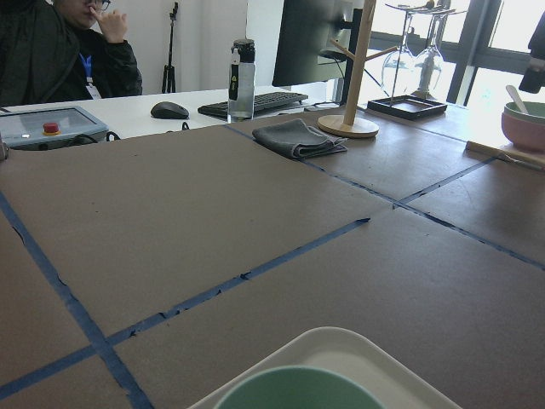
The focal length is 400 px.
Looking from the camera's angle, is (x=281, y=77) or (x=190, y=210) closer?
(x=190, y=210)

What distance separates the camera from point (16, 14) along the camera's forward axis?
125.3 cm

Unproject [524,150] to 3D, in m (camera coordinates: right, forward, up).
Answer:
(0.476, 0.746, 0.107)

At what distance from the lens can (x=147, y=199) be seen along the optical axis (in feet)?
1.557

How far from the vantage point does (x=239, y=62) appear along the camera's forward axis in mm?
987

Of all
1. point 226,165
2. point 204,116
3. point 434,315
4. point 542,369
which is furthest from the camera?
point 204,116

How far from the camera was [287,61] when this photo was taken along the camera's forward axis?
3.278 ft

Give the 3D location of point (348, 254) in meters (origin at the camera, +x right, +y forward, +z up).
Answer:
(0.078, 0.408, -0.049)

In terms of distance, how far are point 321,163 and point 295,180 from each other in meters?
0.092

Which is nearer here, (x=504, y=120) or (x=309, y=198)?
(x=309, y=198)

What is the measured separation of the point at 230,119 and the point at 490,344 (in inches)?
34.32

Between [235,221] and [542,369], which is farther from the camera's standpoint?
[235,221]

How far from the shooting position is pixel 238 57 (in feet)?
3.238

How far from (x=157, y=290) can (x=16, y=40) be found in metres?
1.311

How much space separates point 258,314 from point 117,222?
19.8 centimetres

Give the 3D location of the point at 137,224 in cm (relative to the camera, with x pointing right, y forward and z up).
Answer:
(-14.4, 42.1, -1.9)

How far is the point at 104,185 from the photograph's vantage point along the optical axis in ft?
1.628

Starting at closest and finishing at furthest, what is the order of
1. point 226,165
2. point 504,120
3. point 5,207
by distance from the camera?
point 5,207, point 226,165, point 504,120

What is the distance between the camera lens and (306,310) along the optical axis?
32.6 cm

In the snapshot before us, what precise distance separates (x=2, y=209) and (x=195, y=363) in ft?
0.986

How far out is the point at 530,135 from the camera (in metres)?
0.724

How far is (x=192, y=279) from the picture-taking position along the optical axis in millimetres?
349

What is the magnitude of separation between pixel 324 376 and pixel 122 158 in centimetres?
46.9
